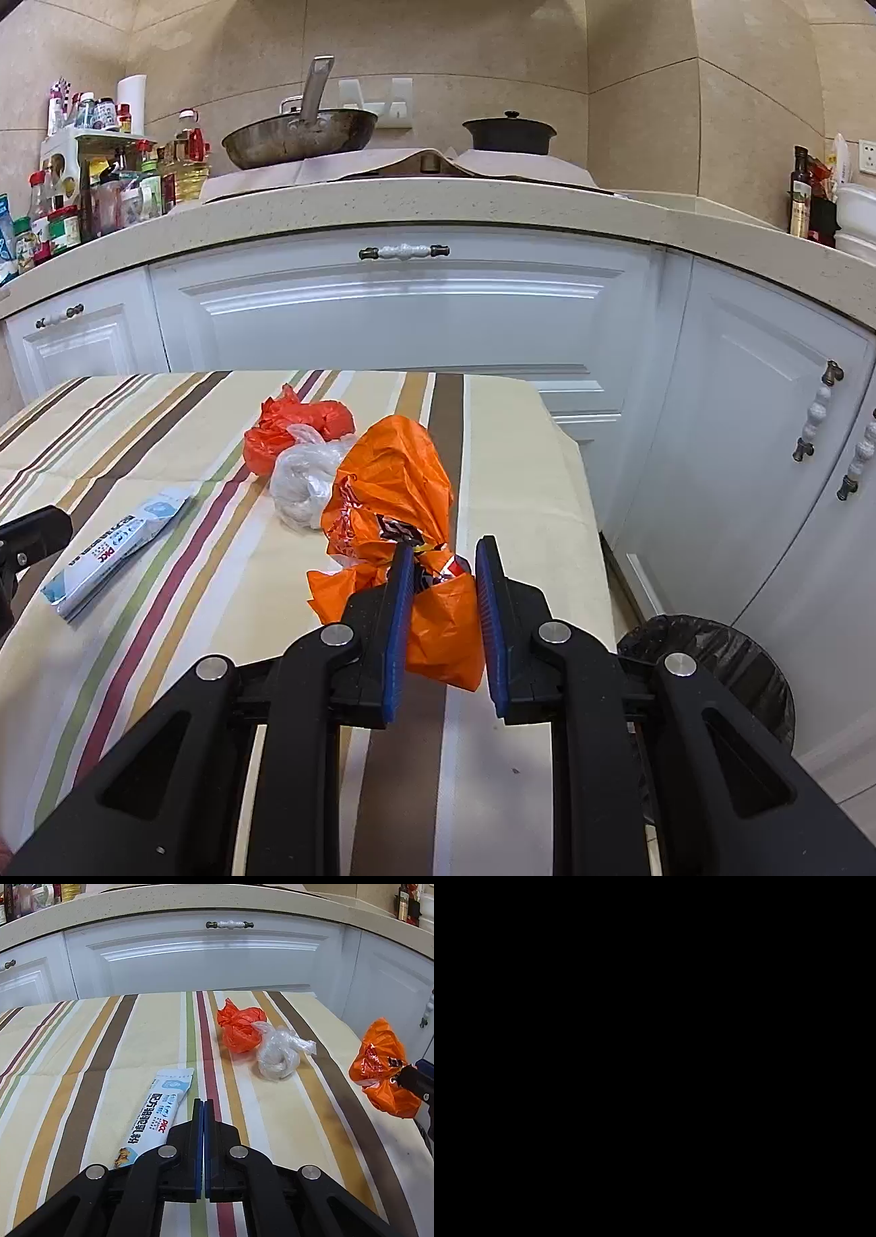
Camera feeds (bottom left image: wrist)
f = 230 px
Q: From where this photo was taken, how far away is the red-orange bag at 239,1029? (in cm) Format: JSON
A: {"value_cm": 26.4}
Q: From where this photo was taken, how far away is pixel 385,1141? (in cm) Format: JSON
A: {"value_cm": 18.1}
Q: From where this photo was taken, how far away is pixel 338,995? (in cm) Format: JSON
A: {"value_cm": 71.4}
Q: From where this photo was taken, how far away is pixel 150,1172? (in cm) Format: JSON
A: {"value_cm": 6.7}
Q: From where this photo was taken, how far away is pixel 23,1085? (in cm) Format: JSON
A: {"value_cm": 22.3}
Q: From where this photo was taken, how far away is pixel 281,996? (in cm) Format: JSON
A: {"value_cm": 42.9}
